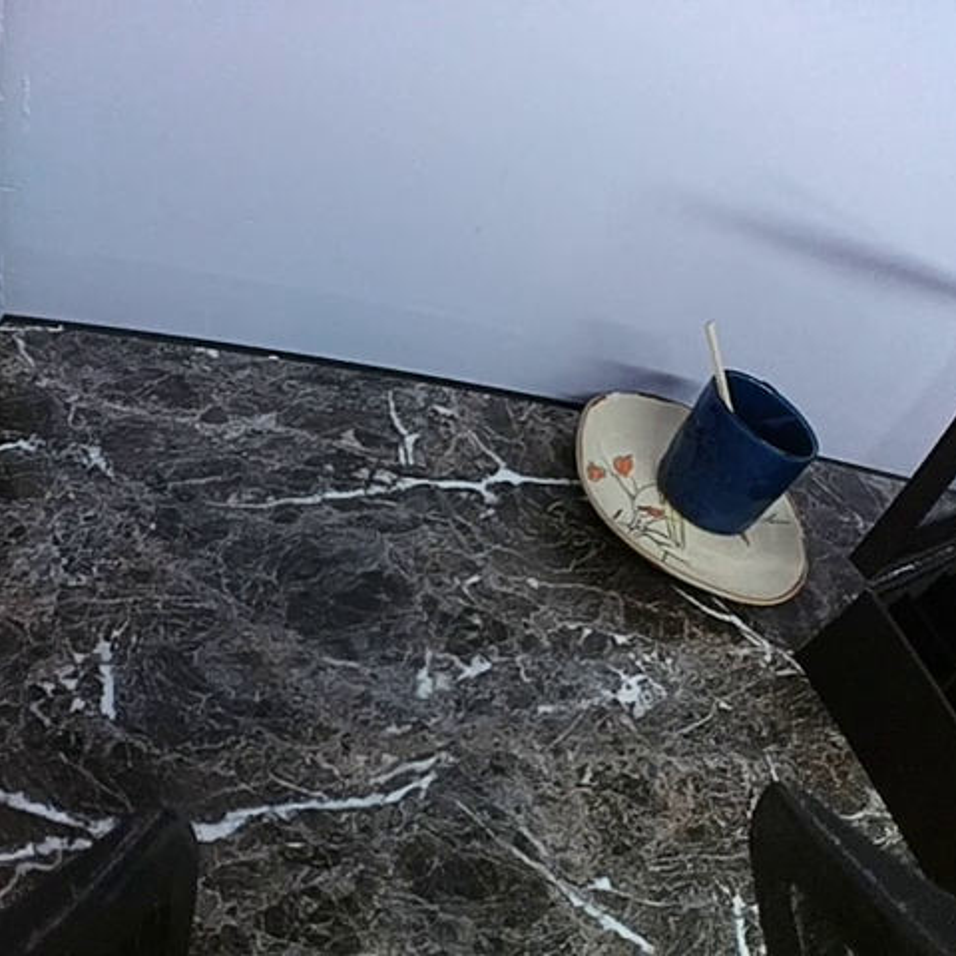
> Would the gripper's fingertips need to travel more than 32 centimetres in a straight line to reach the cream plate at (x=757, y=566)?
yes
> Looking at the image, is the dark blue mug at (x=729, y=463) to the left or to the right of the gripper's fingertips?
right
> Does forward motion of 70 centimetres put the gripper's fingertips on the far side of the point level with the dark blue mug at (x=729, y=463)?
yes
